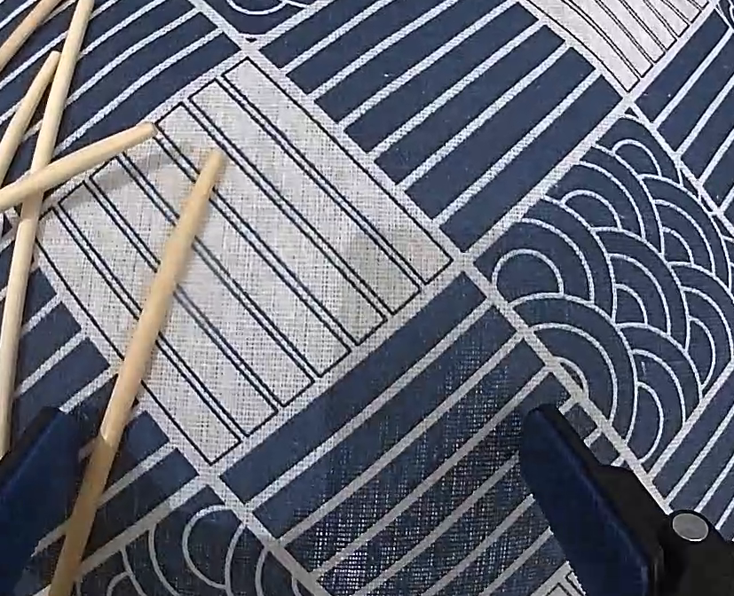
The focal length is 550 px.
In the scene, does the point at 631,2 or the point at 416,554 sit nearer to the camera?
the point at 416,554

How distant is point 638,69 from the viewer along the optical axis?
0.142 m

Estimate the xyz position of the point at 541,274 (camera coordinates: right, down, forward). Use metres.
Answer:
(0.042, -0.005, 0.128)

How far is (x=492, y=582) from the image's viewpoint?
4.53 inches

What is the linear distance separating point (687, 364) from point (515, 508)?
2.39 inches

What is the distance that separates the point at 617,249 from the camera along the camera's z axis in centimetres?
13.1

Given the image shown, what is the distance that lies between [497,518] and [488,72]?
0.111 meters

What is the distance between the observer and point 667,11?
14.8cm

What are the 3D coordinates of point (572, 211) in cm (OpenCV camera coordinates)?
(5.2, -2.1, 13.1)

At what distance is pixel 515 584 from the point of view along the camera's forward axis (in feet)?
0.379

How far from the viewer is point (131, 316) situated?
114mm

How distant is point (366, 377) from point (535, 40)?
0.104 meters

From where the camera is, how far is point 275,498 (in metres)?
0.113

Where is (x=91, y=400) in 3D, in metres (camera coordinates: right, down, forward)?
(-0.061, 0.024, 0.110)

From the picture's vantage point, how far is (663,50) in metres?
0.145

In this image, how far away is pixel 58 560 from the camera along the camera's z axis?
0.103 m

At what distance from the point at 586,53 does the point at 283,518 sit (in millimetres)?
147

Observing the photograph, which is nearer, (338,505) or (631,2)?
(338,505)

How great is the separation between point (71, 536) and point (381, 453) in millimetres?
74
